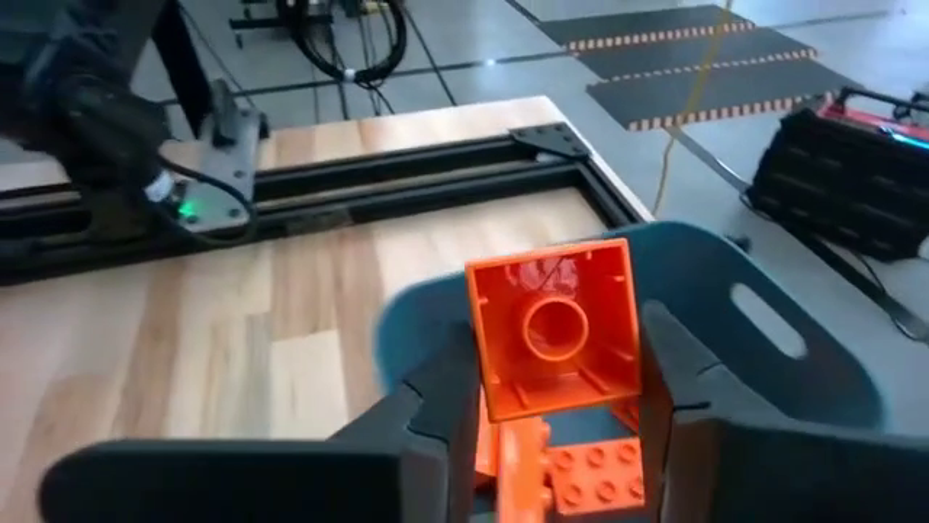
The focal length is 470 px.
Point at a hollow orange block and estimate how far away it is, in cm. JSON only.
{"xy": [553, 295], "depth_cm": 9.3}
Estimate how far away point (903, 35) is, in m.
3.10
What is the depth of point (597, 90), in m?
2.48
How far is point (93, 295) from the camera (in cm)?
33.6
